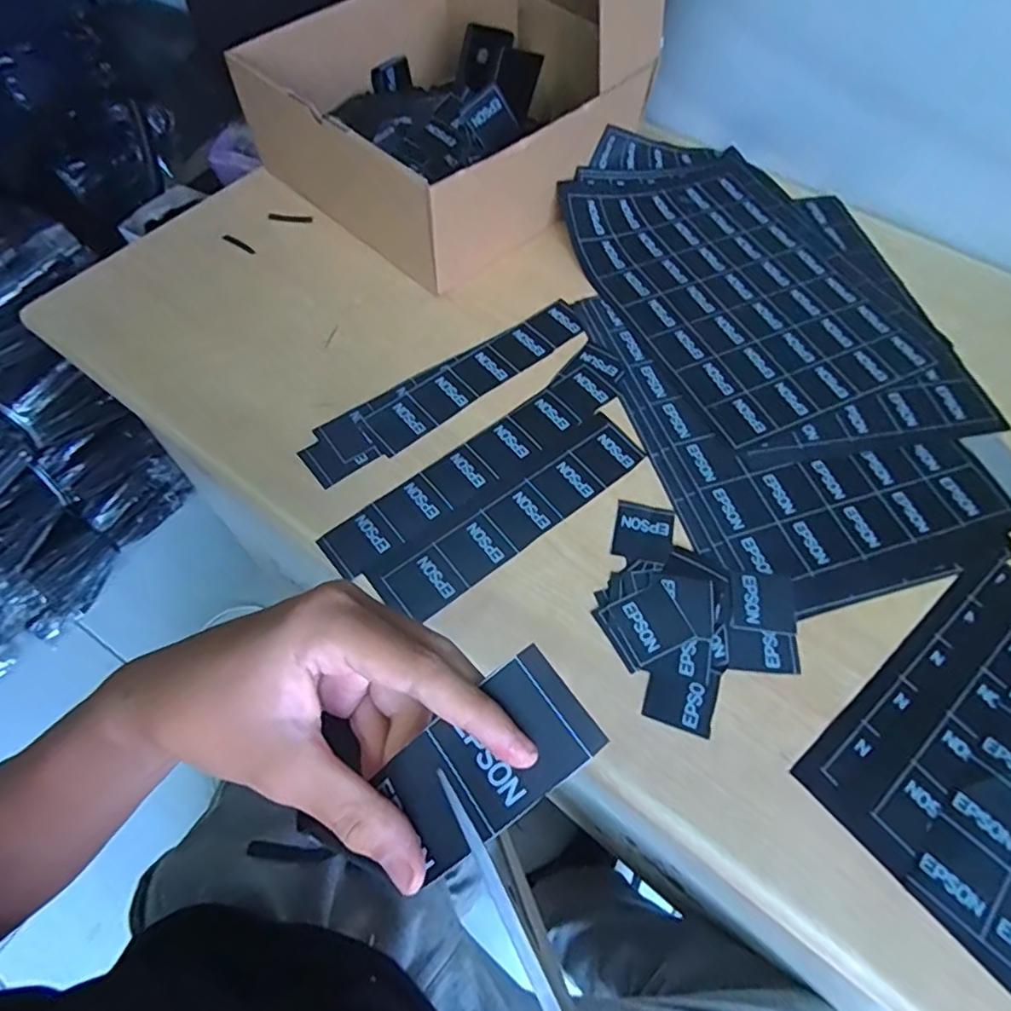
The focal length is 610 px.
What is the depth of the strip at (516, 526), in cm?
41.7
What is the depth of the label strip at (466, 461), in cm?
44.1
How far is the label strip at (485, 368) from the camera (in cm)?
48.0
